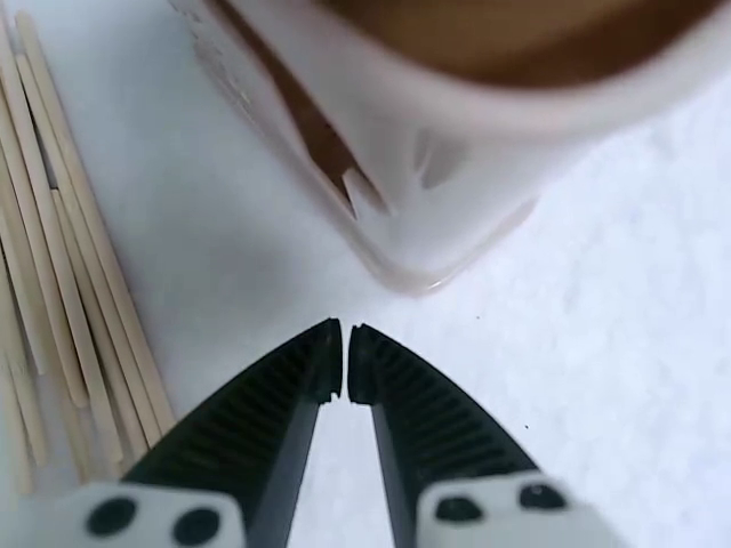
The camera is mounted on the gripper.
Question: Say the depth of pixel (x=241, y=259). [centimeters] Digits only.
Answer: 19.2

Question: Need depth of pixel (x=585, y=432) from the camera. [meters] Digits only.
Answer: 0.179

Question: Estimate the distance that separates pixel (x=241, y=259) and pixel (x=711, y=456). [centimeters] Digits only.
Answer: 17.8

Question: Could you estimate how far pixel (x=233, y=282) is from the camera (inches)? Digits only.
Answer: 7.5

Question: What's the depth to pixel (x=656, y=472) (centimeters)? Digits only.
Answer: 17.6

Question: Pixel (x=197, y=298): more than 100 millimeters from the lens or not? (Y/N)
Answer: Y.

